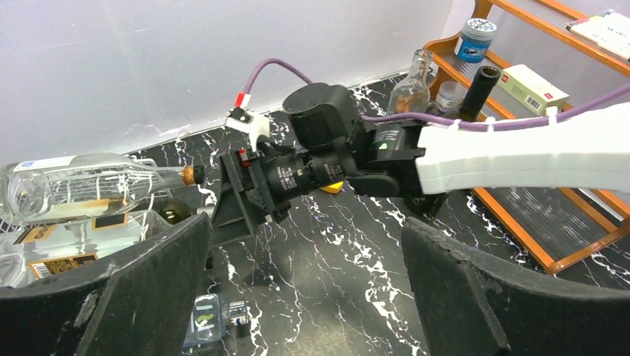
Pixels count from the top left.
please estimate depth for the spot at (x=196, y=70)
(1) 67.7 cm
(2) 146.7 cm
1
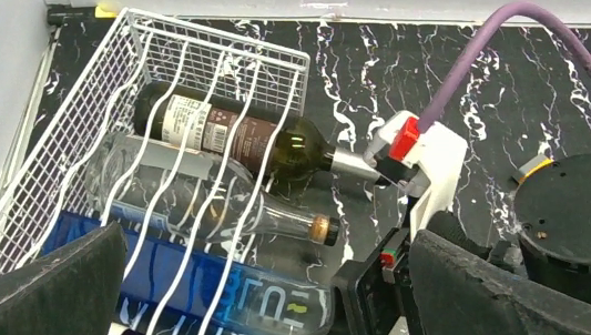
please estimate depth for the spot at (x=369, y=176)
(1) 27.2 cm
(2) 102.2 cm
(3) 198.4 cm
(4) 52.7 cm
4
